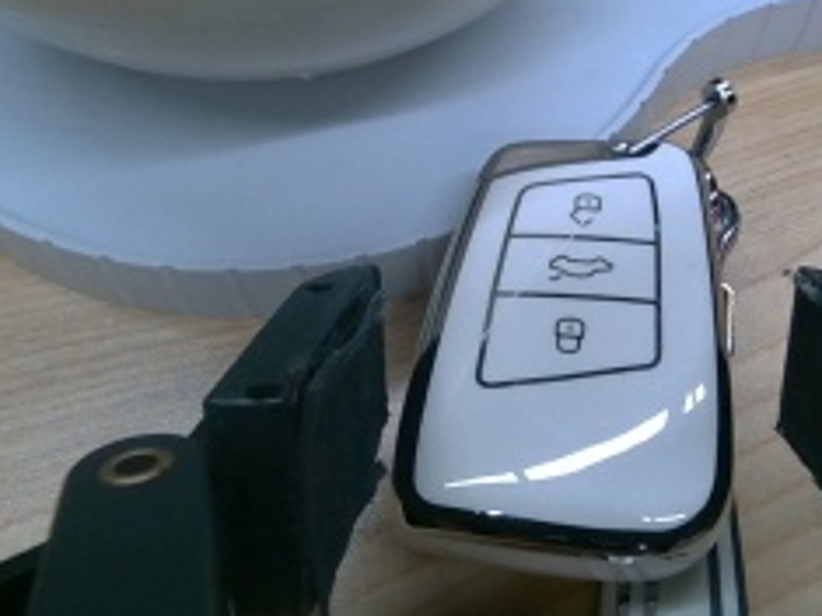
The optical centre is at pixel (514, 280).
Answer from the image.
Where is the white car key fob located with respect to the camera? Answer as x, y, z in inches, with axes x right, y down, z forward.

[0.2, 0.8, 3.5]

